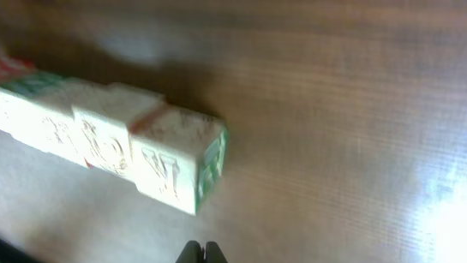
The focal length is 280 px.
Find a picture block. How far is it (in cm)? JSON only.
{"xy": [179, 142], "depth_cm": 10.5}
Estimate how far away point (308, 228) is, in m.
0.131
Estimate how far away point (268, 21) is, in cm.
9.4
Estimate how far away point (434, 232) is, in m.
0.104
